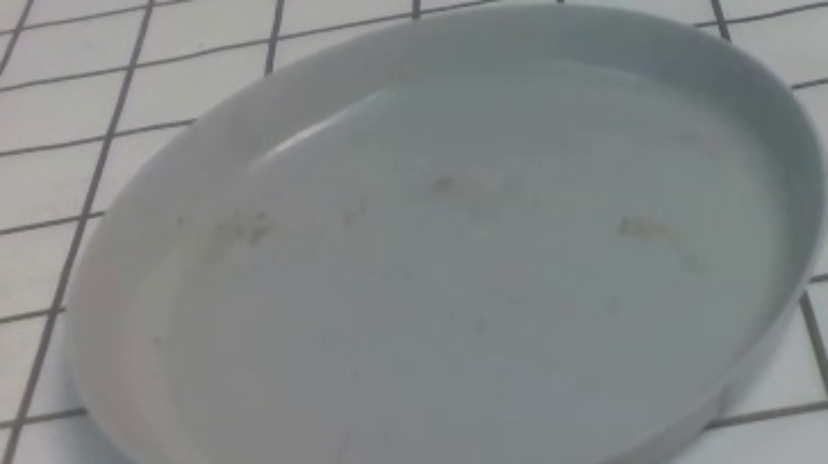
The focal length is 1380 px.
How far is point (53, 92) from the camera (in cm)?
49.7
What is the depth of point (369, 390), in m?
0.342
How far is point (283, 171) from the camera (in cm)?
42.1
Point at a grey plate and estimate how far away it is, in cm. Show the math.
Position in the image: (456, 274)
Edge pixels: (76, 378), (827, 174)
Apparent size = sqrt((827 - 76)^2 + (378 - 174)^2) = 778 px
Real size ≈ 19.3 cm
Depth = focal length * real size / apparent size = 1380 * 19.3 / 778 = 34.2 cm
